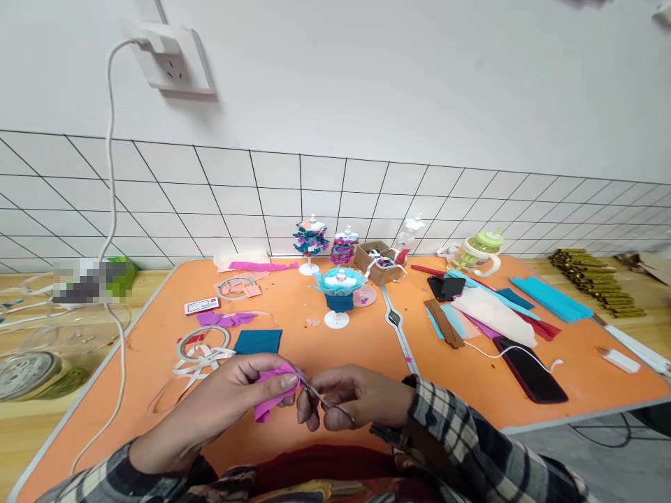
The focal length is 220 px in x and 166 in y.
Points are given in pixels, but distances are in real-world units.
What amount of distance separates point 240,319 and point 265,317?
0.187ft

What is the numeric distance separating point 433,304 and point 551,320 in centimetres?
34.7

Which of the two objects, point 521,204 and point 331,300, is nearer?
point 331,300

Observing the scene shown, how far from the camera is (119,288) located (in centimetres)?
64.9

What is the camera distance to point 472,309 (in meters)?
0.566

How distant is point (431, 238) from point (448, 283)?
0.742ft

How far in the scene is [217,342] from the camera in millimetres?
486

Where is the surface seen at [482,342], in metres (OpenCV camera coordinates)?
(0.369, 0.303, 0.512)

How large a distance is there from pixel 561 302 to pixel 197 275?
1099 millimetres

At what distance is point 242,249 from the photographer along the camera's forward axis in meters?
0.682

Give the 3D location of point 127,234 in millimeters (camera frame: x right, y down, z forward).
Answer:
(-550, -59, 630)

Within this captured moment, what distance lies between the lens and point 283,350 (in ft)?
1.575

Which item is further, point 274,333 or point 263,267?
point 263,267

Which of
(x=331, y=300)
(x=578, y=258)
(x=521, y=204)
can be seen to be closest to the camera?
(x=331, y=300)

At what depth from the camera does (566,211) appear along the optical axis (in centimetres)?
67.3

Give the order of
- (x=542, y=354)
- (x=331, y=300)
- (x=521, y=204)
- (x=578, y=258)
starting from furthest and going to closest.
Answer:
(x=578, y=258) → (x=521, y=204) → (x=542, y=354) → (x=331, y=300)

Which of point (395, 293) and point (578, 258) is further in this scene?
point (578, 258)

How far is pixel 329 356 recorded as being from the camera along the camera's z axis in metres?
0.468

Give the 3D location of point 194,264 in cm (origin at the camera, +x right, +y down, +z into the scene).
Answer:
(-40.9, 5.2, 67.2)

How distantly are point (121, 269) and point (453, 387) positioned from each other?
93.5 centimetres

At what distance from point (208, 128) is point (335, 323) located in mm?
594

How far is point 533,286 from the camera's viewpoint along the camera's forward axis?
68.2 centimetres

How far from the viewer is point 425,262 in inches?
29.48
